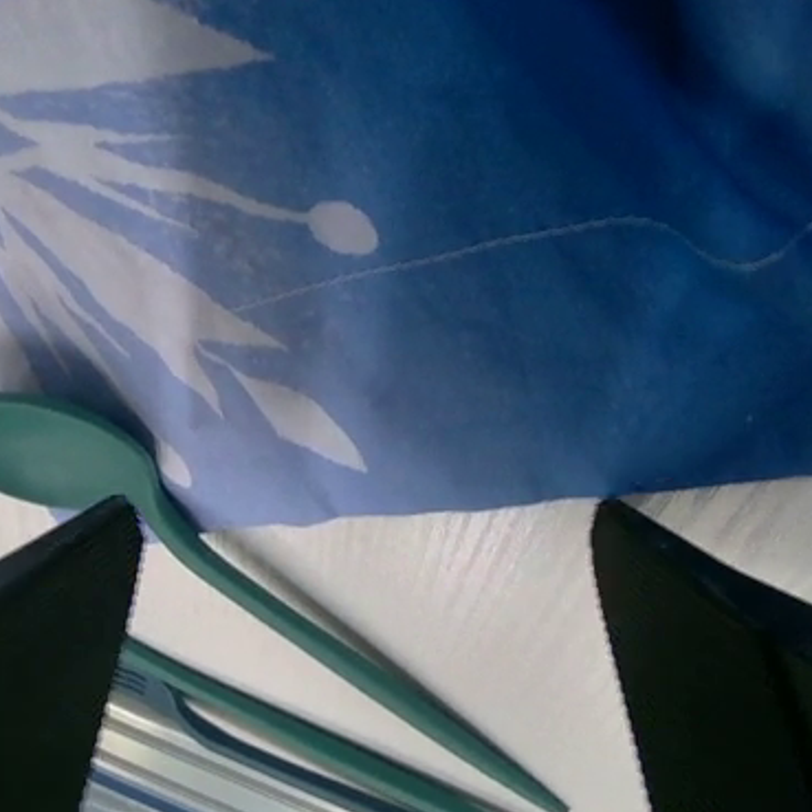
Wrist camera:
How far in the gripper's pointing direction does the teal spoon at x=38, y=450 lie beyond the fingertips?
Looks like 2.3 cm.
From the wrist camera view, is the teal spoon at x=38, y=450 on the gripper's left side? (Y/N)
Y
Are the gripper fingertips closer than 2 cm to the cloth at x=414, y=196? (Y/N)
N
